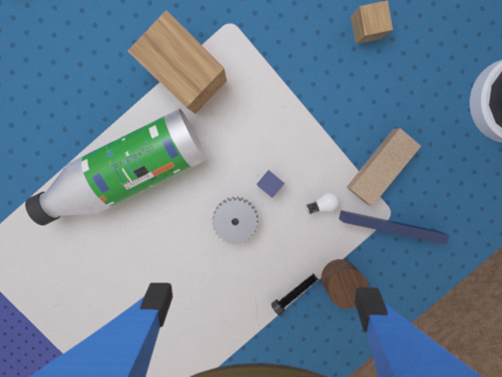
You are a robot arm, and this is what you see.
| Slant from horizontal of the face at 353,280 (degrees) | 0 |
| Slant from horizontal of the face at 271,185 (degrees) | 0 |
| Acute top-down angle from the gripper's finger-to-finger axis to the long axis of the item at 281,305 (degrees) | 40 |
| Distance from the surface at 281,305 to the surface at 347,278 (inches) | 3.0 |
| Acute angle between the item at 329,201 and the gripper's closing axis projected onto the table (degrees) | 19 |
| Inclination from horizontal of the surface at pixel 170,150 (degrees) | 14 |
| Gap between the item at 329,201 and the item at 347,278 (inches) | 2.2 |
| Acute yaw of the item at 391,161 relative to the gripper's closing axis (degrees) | 52 |
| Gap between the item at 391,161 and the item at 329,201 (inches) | 0.6 |
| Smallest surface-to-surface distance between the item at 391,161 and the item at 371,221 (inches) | 0.5 |
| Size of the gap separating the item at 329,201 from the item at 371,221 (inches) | 0.3 |
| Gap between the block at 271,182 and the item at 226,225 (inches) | 0.7 |
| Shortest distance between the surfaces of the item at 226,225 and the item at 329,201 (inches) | 2.0 |
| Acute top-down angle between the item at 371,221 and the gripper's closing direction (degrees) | 12 |
